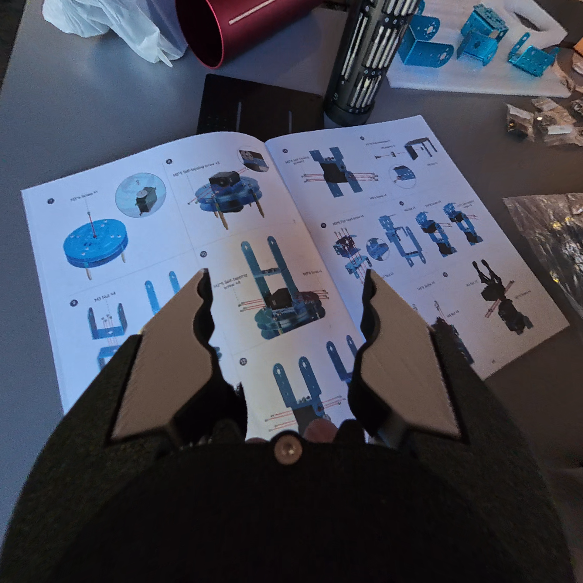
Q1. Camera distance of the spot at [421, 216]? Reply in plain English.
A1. The z-distance from the camera to the spot at [421, 216] is 255 millimetres.

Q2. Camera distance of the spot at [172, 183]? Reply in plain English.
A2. The z-distance from the camera to the spot at [172, 183] is 199 millimetres.

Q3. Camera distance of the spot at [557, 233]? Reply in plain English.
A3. The z-distance from the camera to the spot at [557, 233] is 282 millimetres.

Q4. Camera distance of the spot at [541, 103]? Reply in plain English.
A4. The z-distance from the camera to the spot at [541, 103] is 359 millimetres.

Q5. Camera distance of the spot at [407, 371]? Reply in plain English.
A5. The z-distance from the camera to the spot at [407, 371] is 73 millimetres.

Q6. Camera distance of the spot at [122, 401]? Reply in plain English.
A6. The z-distance from the camera to the spot at [122, 401] is 65 millimetres.

